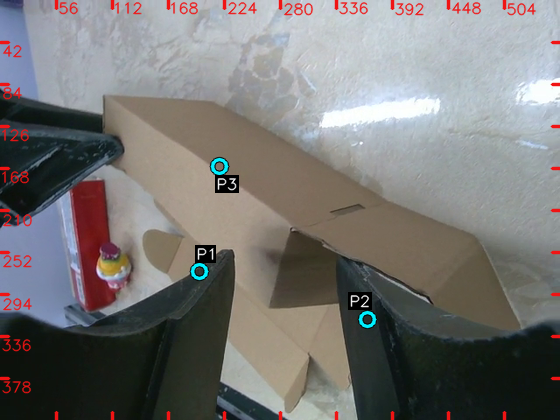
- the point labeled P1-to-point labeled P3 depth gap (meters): 0.06
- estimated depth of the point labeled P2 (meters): 0.09
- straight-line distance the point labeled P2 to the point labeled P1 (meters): 0.06
